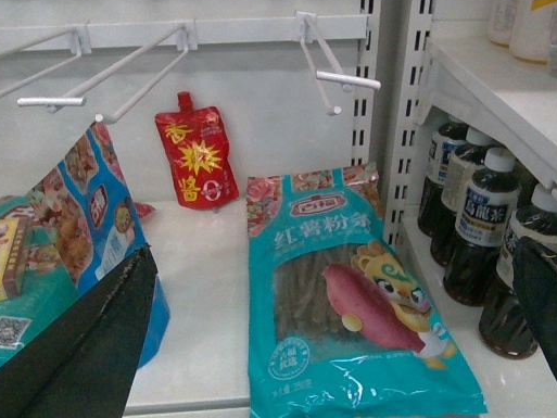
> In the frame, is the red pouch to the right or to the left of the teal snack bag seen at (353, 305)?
Left
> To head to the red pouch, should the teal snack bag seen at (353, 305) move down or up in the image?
Up
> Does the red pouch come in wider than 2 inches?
Yes
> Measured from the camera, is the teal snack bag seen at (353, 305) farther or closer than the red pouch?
Closer
